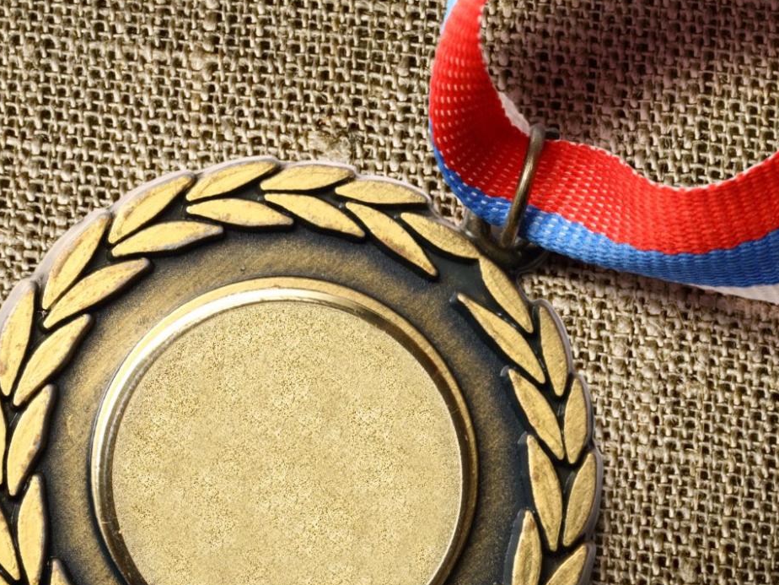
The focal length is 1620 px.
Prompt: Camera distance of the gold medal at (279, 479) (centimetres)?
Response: about 12.5 centimetres

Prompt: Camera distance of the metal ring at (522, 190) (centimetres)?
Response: about 12.5 centimetres

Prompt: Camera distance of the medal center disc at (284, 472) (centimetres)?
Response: about 12.5 centimetres

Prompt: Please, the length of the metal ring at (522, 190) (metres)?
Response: about 0.010 metres

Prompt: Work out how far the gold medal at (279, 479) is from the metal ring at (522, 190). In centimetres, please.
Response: about 2.9 centimetres

